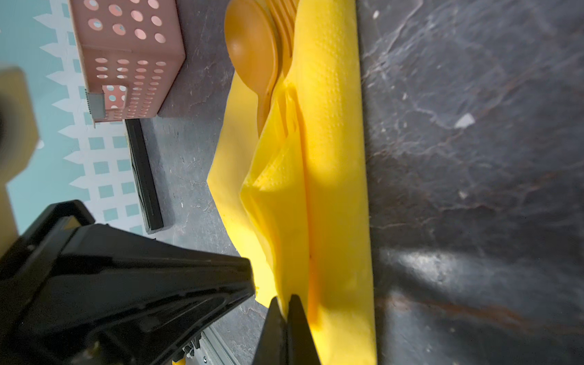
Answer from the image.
How far is pixel (504, 363) located from pixel (335, 14)?
1. 12 cm
2. 7 cm
3. 5 cm

1. 12 cm

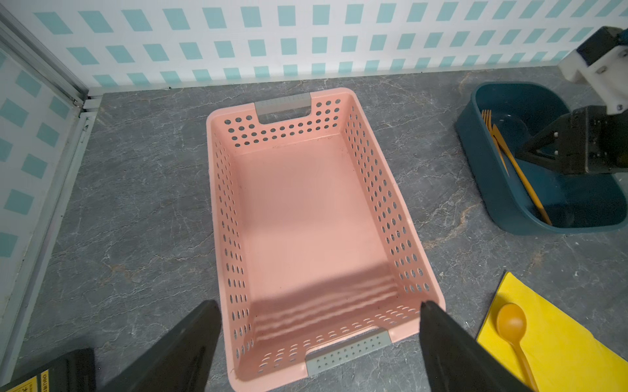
How far is pixel (214, 68) located from pixel (516, 48)?
1. 120 cm
2. 68 cm

2. 68 cm

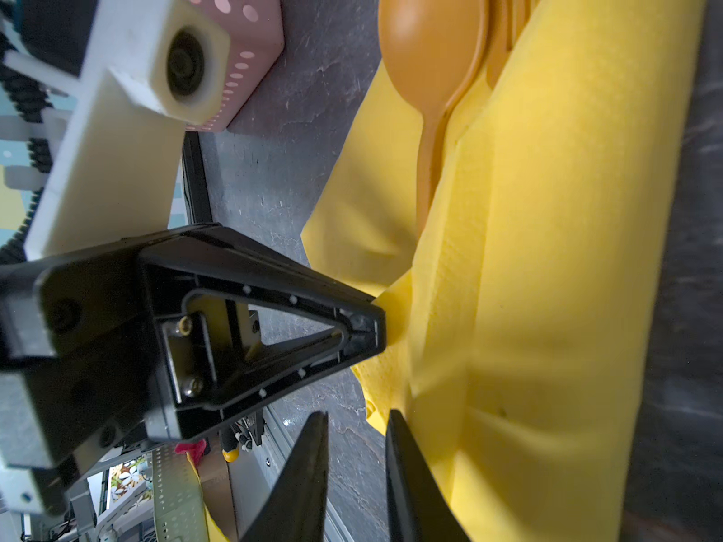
How far is pixel (260, 435) located from pixel (94, 279)?
1. 18 cm
2. 37 cm
3. 76 cm
4. 9 cm

2. 37 cm

